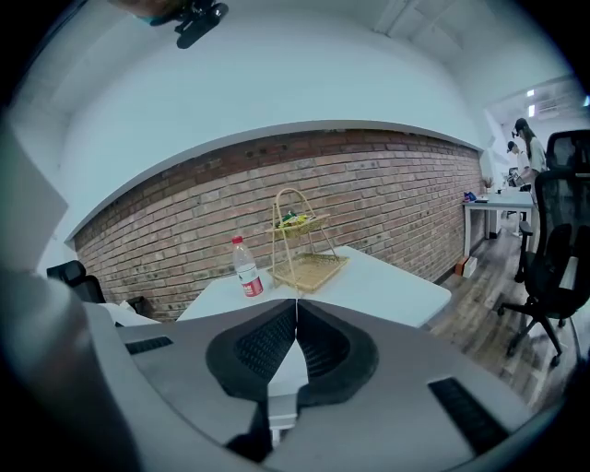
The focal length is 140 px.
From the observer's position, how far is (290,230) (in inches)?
15.91

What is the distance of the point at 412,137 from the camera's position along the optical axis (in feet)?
2.583

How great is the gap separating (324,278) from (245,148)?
2.449ft

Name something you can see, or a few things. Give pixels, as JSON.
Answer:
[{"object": "black office chair", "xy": [559, 234]}]

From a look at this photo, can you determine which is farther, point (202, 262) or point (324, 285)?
point (202, 262)

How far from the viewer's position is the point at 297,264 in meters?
0.606

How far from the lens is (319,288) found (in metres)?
0.438

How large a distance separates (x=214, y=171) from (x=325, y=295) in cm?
79.8

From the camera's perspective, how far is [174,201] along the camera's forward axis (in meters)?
0.647

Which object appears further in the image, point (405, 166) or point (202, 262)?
point (405, 166)

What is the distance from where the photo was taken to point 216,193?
2.228ft

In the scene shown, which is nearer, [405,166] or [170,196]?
[170,196]

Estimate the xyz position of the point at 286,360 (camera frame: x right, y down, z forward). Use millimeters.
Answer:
(-20, 251, 217)

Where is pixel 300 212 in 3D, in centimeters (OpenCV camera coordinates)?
(2.5, -11.1, 74.8)

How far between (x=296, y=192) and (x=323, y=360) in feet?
1.623

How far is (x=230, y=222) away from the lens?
2.318 ft

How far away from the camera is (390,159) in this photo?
0.785 meters

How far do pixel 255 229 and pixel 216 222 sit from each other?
0.223 meters
